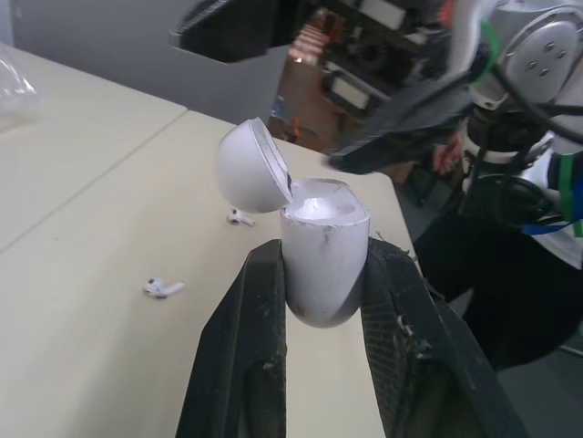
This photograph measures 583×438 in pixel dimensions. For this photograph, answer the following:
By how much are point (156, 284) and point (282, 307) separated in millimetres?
243

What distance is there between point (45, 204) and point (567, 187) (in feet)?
1.44

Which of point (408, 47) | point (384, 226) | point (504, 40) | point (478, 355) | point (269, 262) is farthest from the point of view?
point (384, 226)

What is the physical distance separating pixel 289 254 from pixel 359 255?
0.051 feet

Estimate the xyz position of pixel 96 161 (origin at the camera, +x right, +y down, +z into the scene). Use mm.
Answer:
(-221, -63, 405)

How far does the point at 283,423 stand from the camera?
0.07 m

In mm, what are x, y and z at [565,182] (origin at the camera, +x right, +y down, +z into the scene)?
(211, -26, 272)

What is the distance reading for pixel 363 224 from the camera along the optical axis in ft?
0.26

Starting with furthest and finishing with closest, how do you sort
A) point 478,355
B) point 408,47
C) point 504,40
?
point 504,40 → point 408,47 → point 478,355

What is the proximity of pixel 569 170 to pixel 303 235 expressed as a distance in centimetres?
28.2

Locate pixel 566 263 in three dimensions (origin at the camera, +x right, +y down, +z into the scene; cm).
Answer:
(46.2, 7.8, 59.1)

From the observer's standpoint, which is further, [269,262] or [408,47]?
[408,47]

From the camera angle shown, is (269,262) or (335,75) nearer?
(269,262)

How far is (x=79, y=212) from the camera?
0.33 m

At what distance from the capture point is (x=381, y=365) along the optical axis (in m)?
0.07

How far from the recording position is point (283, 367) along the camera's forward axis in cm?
6.2

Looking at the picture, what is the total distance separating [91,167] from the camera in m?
0.39

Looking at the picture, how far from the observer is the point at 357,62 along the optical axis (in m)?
0.15

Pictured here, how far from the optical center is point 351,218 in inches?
3.08

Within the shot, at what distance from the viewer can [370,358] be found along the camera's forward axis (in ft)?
0.25

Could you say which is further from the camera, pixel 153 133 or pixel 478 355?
pixel 153 133

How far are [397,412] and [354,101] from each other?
4.82 inches

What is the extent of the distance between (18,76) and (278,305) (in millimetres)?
483
